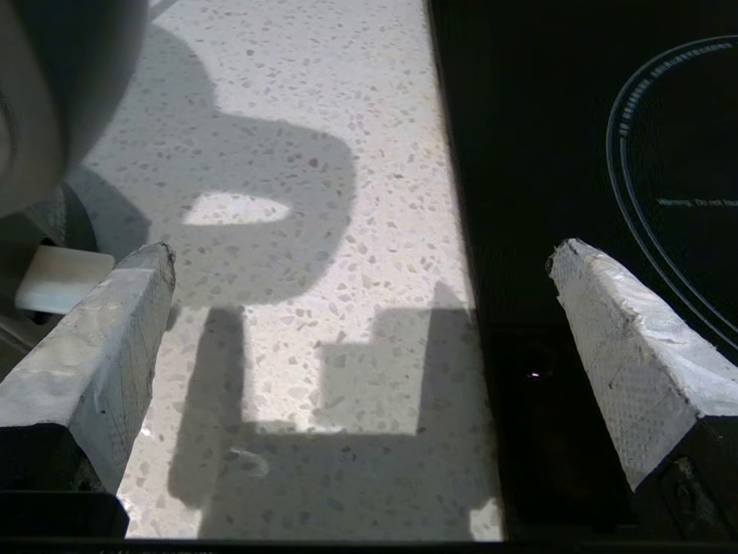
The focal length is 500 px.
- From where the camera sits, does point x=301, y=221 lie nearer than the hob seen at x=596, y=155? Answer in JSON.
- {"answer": true}
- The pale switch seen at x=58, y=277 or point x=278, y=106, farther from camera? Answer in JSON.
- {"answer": "point x=278, y=106"}
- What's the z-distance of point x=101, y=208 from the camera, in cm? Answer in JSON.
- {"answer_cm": 18.3}
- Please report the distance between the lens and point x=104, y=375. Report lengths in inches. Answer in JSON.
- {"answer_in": 3.2}
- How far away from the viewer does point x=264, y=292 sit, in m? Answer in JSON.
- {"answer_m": 0.175}
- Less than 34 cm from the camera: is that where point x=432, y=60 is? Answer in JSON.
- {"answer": true}
